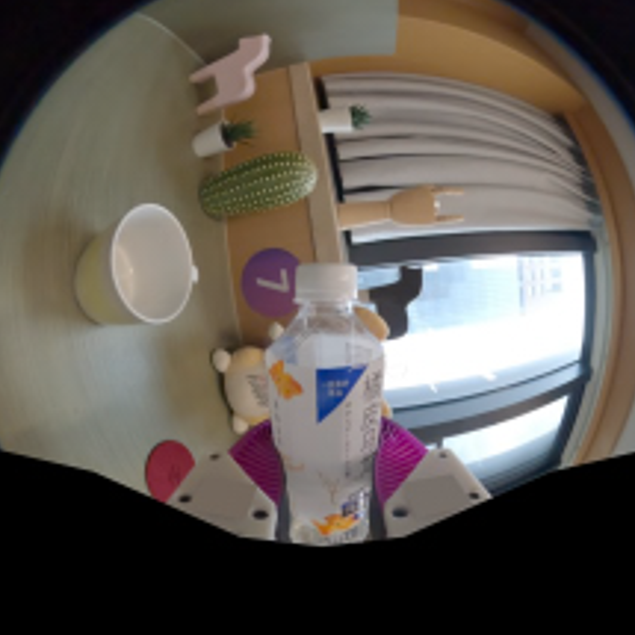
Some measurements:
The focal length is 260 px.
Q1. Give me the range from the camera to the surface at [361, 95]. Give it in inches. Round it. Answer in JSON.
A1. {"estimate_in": 20}

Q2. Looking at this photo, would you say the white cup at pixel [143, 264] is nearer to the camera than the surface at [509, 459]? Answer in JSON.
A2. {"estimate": true}

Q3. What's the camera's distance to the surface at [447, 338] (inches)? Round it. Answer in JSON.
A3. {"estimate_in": 40}

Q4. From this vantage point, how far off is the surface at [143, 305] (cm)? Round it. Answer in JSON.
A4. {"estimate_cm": 19}

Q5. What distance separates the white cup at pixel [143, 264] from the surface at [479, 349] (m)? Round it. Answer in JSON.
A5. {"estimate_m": 1.23}

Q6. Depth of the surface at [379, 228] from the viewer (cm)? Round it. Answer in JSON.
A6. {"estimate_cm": 70}

